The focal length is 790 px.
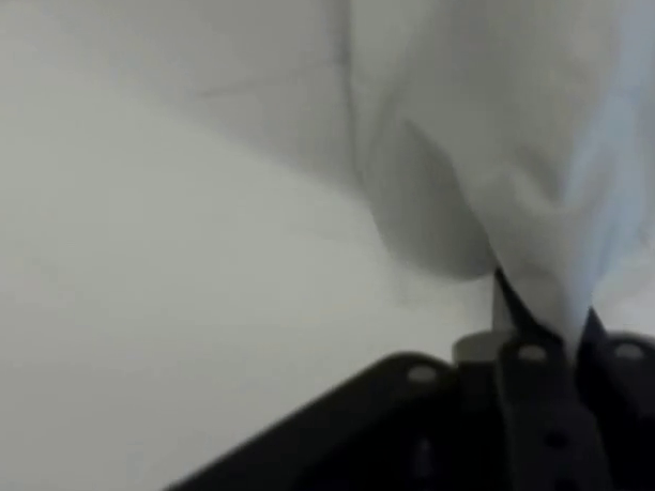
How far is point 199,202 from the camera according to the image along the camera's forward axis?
0.17m

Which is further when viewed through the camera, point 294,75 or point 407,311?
point 407,311

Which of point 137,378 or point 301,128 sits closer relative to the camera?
point 301,128

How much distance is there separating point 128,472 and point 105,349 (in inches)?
1.39

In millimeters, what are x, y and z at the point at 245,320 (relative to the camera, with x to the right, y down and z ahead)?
(-19, 17, 184)

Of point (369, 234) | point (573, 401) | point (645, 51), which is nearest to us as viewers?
point (573, 401)

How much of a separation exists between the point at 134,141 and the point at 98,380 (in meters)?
0.06

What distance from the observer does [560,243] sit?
0.14 meters

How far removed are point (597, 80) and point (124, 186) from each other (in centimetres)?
9.8

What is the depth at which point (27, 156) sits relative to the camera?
0.17 metres

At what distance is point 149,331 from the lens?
0.605 feet

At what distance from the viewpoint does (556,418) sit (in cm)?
10.0

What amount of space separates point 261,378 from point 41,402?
5.2cm

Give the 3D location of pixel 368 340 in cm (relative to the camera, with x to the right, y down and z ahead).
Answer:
(1.0, 2.3, 18.7)

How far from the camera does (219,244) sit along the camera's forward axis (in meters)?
0.18

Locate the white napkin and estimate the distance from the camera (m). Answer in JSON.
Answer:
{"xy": [512, 39], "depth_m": 0.144}

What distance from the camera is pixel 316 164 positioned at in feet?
0.56

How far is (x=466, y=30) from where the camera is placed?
14.9cm
